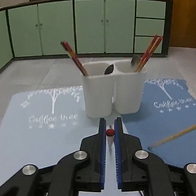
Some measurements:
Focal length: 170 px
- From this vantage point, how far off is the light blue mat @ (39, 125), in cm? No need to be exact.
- Depth: 40cm.
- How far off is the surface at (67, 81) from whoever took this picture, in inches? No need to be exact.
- About 63in from the camera.
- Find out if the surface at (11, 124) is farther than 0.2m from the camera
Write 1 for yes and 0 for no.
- 1
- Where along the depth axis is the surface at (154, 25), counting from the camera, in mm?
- Maybe 1796mm.
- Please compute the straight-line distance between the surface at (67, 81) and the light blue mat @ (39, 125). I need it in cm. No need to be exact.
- About 124cm apart.
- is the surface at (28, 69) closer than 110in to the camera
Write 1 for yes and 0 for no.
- 1
